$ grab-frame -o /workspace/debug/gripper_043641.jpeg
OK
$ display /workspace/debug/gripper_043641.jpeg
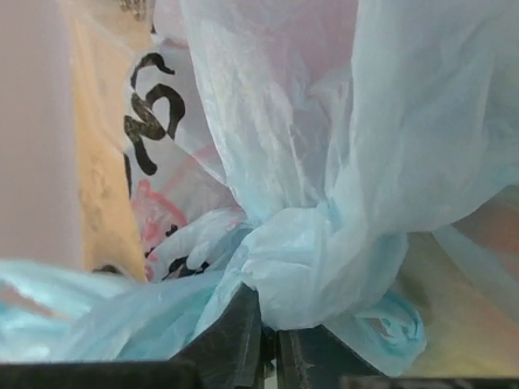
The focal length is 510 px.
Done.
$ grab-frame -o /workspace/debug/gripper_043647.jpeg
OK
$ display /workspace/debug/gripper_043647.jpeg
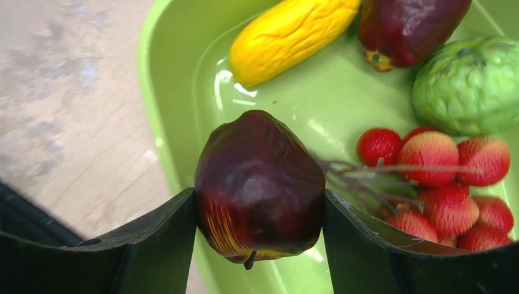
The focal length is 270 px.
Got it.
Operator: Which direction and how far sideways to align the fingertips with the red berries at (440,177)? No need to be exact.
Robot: right 13 cm
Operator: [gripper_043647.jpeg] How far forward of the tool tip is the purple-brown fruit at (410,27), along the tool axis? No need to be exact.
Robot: 10 cm
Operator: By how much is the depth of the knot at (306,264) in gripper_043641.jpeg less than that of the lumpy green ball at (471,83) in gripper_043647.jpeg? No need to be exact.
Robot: 5 cm
